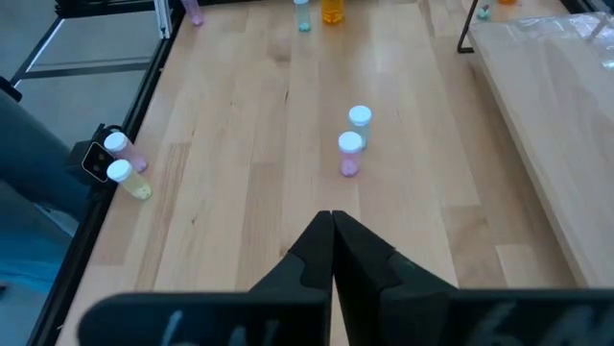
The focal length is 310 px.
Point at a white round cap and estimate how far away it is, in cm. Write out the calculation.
Pixel: (120, 168)
Endpoints: (111, 178), (128, 161)
Size in the image = sqrt((128 - 111)^2 + (178 - 161)^2) = 24 px
Physical size ≈ 2.7 cm
Distance from the camera = focal length * physical size / size in the image = 310 * 2.7 / 24 = 34.9 cm
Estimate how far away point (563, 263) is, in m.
0.312
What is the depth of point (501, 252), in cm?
32.5
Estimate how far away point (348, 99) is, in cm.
47.1
